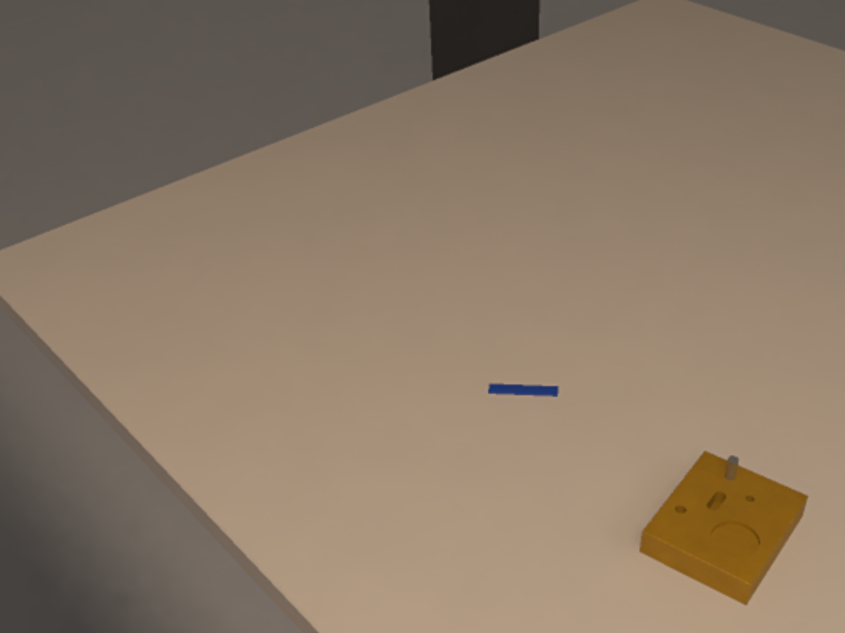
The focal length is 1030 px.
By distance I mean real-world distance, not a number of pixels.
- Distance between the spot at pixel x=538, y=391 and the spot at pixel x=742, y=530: 222 millimetres
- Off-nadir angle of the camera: 53 deg
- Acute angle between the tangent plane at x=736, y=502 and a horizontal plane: 0 deg
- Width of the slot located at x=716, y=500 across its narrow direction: 9 millimetres
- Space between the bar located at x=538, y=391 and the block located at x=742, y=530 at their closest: 141 millimetres
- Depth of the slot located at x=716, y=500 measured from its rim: 11 millimetres
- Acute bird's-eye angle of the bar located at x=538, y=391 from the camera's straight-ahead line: 81 deg
